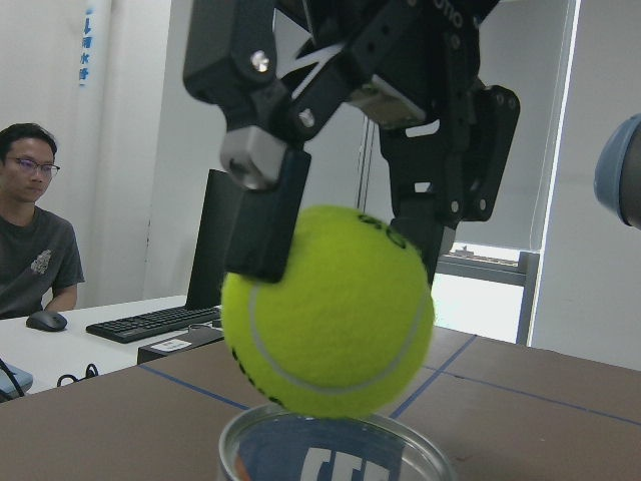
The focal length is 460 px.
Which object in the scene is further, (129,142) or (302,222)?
(129,142)

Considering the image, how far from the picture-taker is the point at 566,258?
226.9 centimetres

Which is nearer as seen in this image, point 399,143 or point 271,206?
point 271,206

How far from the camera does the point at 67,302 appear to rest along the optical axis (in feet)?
5.667

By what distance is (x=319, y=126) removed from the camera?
0.136 m

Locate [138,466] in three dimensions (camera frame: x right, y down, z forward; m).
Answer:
(-0.190, 0.234, 0.484)

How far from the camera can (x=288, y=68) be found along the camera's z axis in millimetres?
150

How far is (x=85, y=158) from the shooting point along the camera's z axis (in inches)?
94.13

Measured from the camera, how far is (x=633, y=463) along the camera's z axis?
0.622 metres

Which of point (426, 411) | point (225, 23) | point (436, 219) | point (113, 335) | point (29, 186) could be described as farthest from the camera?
point (29, 186)

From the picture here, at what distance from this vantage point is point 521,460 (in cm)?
59.7

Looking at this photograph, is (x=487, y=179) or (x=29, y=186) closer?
(x=487, y=179)

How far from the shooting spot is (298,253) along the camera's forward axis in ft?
0.466

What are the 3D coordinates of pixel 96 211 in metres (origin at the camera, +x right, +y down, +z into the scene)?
(-1.178, -0.161, 2.445)

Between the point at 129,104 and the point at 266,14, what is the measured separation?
2493mm

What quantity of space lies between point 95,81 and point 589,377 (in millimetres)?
2457

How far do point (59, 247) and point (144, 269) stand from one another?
61.8cm

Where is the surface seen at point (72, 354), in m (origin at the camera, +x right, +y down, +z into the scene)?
(-0.551, 0.248, 1.032)

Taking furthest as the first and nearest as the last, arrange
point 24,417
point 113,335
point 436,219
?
1. point 113,335
2. point 24,417
3. point 436,219

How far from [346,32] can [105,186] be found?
8.352 ft

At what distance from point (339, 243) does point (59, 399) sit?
613 mm

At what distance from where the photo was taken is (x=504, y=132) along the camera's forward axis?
0.635 feet

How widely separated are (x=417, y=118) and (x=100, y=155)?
8.462 ft
